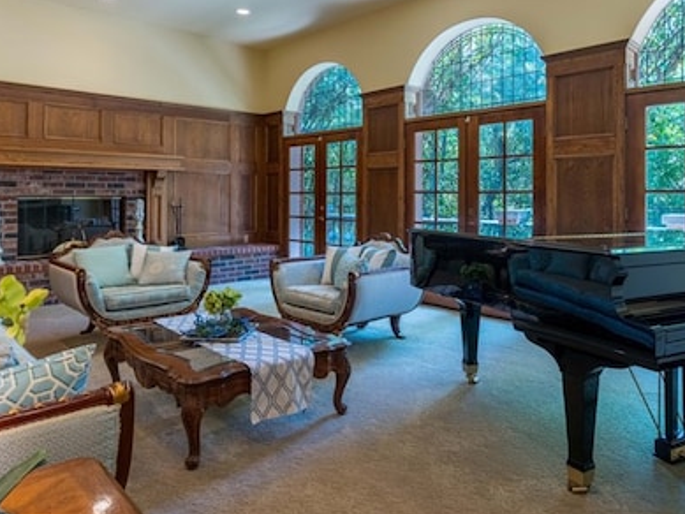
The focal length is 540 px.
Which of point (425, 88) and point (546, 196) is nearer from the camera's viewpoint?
point (546, 196)

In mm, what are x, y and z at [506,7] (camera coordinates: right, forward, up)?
(1656, 5168, 2514)

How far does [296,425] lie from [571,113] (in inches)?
143

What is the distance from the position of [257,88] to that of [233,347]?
639cm

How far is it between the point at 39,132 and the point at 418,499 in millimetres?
6446

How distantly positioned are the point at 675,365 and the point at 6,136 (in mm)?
7113

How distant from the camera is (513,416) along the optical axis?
10.2ft

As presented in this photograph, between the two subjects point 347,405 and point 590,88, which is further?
point 590,88

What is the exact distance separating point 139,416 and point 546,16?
4.71 meters

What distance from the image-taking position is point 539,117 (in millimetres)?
5040

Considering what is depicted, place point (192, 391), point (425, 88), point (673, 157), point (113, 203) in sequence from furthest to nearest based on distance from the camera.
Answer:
point (113, 203)
point (425, 88)
point (673, 157)
point (192, 391)

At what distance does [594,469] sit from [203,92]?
7276mm

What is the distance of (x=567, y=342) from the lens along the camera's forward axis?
87.3 inches

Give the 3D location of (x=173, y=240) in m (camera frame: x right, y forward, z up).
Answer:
(-2.39, 7.91, 0.26)

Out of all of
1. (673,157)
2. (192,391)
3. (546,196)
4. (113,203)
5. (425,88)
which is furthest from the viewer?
(113,203)

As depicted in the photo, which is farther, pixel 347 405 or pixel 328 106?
pixel 328 106

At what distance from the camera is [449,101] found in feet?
19.8

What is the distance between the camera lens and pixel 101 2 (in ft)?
21.4

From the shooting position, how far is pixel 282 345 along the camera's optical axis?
314 cm

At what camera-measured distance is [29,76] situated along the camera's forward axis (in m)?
6.56

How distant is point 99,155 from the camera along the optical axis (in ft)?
22.8

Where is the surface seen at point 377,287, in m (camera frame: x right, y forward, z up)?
(0.29, 4.34, -0.24)

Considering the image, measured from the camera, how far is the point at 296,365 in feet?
9.64
